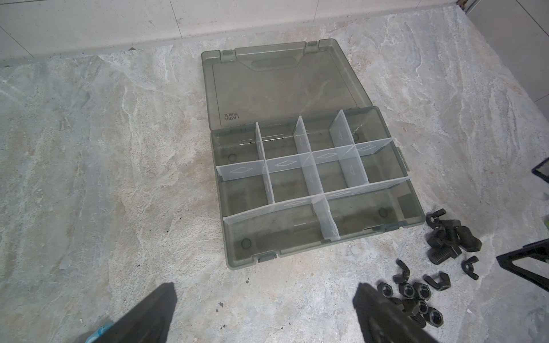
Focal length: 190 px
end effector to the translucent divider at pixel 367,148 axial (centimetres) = 25.3
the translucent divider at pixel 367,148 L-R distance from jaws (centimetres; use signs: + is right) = 17.2
